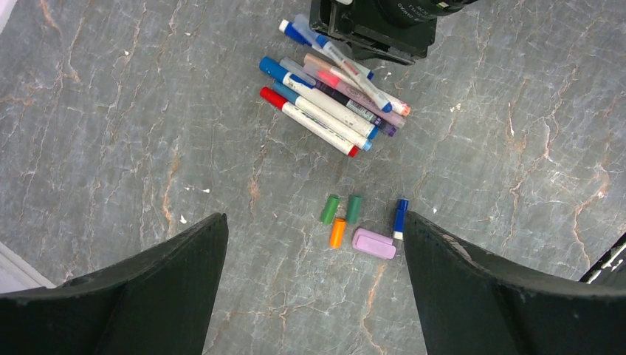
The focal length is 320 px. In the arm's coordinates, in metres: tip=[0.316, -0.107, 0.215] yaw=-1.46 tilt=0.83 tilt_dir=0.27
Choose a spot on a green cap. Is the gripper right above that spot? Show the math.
Green cap: pixel (329, 212)
Spot straight below the gripper: (347, 183)
Offset right in the picture ≈ -0.019 m
Offset up in the picture ≈ -0.031 m
Picture right, in the arm's axes = (cos(yaw), sin(yaw)) = (cos(-1.46), sin(-1.46)) = (0.111, -0.994)
Picture up, in the arm's axes = (-sin(yaw), cos(yaw)) = (0.994, 0.111)
Move = offset right * picture right + offset up * picture up = -0.019 * (0.111, -0.994) + (-0.031) * (0.994, 0.111) = (-0.033, 0.015) m
New position = tip + move = (0.316, -0.107) + (-0.033, 0.015) = (0.283, -0.092) m
Distance to move = sqrt((-0.033)^2 + 0.015^2) = 0.036 m
Lined up (within 0.02 m)? 0.036 >= 0.02, so no
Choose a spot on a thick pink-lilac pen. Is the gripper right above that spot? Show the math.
Thick pink-lilac pen: pixel (314, 69)
Spot straight below the gripper: (347, 183)
Offset right in the picture ≈ -0.033 m
Offset up in the picture ≈ 0.119 m
Picture right, in the arm's axes = (cos(yaw), sin(yaw)) = (cos(-1.46), sin(-1.46)) = (0.111, -0.994)
Picture up, in the arm's axes = (-sin(yaw), cos(yaw)) = (0.994, 0.111)
Move = offset right * picture right + offset up * picture up = -0.033 * (0.111, -0.994) + 0.119 * (0.994, 0.111) = (0.115, 0.046) m
New position = tip + move = (0.316, -0.107) + (0.115, 0.046) = (0.431, -0.061) m
Distance to move = sqrt(0.115^2 + 0.046^2) = 0.124 m
Lined up (within 0.02 m)? 0.124 >= 0.02, so no
